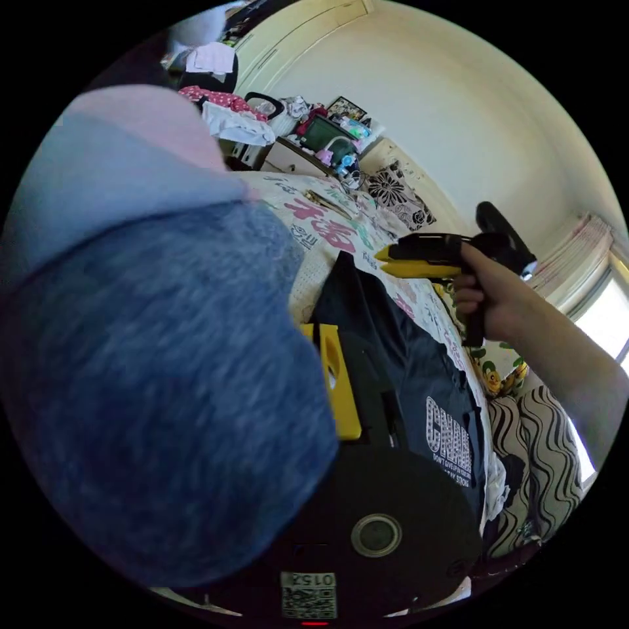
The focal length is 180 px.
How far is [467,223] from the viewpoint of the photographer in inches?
63.84

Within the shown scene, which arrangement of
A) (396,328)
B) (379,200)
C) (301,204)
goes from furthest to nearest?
(379,200) > (301,204) > (396,328)

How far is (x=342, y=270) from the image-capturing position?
0.416 meters

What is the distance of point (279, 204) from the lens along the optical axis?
458mm

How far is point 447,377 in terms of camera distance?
19.98 inches

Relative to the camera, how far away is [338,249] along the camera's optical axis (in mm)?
490

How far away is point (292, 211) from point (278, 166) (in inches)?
58.69

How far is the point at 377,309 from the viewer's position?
16.42 inches

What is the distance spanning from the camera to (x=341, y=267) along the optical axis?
41.9cm

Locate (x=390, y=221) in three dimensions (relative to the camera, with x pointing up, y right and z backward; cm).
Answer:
(88.5, 65.5, -142.2)

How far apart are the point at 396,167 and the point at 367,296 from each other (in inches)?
77.20

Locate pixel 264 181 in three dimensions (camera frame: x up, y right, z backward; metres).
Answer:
(0.473, -0.177, -0.507)

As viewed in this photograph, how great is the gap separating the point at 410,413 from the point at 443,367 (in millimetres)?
322

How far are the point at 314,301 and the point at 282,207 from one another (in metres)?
0.337

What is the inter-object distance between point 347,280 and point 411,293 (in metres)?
0.495

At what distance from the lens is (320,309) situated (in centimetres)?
30.1

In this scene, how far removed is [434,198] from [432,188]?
122 mm

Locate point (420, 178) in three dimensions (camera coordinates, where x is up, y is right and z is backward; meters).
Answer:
(1.630, 1.191, -1.528)

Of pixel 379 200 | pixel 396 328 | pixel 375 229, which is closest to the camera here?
pixel 396 328

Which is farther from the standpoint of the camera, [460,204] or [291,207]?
[460,204]

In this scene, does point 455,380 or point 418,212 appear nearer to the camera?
point 455,380

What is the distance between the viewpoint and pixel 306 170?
4.487 feet

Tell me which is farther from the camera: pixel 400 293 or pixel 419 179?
pixel 419 179
